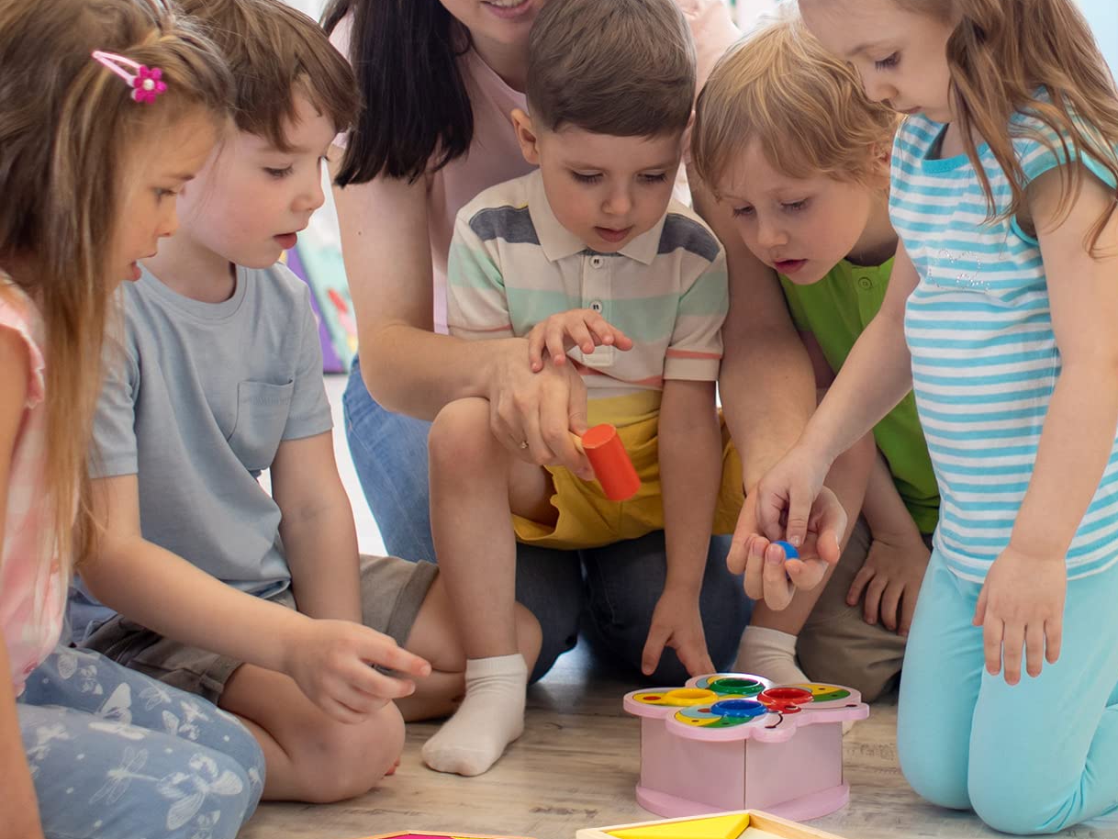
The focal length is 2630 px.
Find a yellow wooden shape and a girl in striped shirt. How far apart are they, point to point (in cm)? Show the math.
Yellow wooden shape: pixel (687, 833), depth ≈ 213.1 cm
Girl in striped shirt: pixel (1010, 361), depth ≈ 220.3 cm
Difference across the image ≈ 46.5 cm
Depth difference = 220.3 − 213.1 = 7.2 cm
Straight-line distance = √(difference across the image² + depth difference²) = √(46.5² + 7.2²) = 47.1 cm
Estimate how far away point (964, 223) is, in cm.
221.7
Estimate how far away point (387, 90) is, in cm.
264.9
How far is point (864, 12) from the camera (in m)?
2.154
